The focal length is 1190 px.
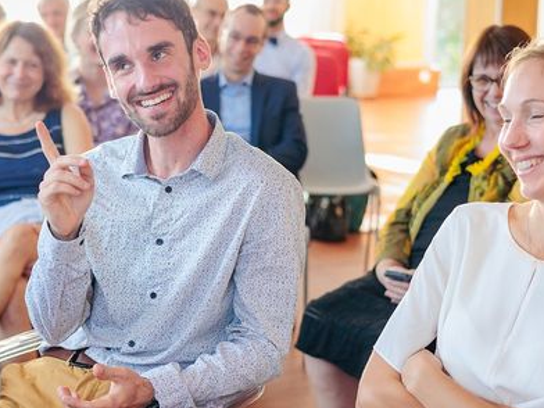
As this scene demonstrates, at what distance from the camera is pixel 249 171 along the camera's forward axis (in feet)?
7.14

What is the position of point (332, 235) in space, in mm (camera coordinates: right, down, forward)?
(336, 174, 6668)

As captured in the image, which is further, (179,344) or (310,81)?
(310,81)

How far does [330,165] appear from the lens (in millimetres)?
5899

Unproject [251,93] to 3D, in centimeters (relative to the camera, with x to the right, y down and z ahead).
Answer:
(-8, -46, 500)

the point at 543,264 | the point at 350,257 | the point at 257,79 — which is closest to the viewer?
the point at 543,264

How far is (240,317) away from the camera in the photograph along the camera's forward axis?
2140mm

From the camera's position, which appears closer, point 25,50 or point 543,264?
point 543,264

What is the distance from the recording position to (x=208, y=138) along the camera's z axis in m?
2.24

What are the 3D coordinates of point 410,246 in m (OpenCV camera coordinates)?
(0.39, 0.12, 3.42)

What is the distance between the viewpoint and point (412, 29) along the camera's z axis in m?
16.4

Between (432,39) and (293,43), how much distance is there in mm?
9556

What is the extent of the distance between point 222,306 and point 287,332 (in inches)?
5.0

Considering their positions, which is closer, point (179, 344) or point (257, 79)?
point (179, 344)

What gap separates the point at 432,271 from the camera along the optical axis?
198 centimetres

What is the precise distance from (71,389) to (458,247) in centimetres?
73

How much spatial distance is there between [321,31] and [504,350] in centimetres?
1347

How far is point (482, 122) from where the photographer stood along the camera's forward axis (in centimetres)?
334

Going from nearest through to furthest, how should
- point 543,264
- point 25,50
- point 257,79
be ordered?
point 543,264 → point 25,50 → point 257,79

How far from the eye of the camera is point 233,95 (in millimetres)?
5080

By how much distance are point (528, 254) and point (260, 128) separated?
3081mm

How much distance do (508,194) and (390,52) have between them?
12506mm

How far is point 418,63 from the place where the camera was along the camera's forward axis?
53.9 feet
